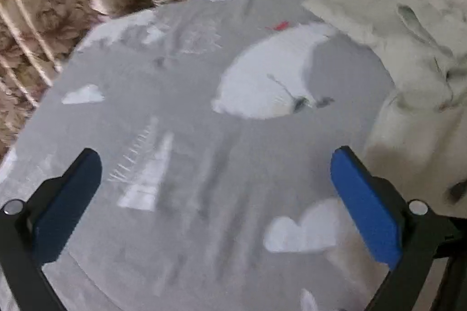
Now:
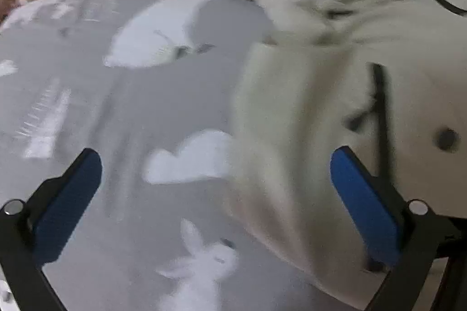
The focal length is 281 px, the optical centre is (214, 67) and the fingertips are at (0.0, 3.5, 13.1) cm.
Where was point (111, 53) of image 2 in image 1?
[219, 96]
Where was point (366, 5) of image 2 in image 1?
out of view
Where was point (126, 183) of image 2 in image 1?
[242, 250]
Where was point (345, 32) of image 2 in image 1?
[461, 96]
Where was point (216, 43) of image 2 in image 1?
[337, 98]
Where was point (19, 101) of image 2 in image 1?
[110, 137]
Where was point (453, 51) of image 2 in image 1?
out of view
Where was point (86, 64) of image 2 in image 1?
[191, 106]
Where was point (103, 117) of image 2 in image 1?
[214, 172]
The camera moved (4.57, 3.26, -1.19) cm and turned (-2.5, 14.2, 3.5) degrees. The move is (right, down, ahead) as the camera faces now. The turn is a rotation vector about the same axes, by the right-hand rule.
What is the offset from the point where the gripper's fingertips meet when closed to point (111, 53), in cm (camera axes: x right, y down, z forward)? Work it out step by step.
Same point in image 1: (219, 96)
Lens distortion: too large to triangulate
Estimated depth ≈ 27.4 cm
Right of the camera ≈ -10.6 cm
Down from the camera ≈ -1.4 cm
From the fingertips = (right, down, depth) - fingertips = (-10.6, -1.4, 27.4) - (0.0, 3.5, 13.1) = (-10.6, -4.9, 14.3) cm
Between the fingers? no
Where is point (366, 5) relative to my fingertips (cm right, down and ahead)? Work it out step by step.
Same point in image 1: out of view, so can't triangulate
Estimated depth ≈ 22.8 cm
Right of the camera ≈ 14.1 cm
Down from the camera ≈ -5.7 cm
From the fingertips = (right, down, depth) - fingertips = (14.1, -5.7, 22.8) - (0.0, 3.5, 13.1) = (14.1, -9.2, 9.7) cm
Between the fingers? no
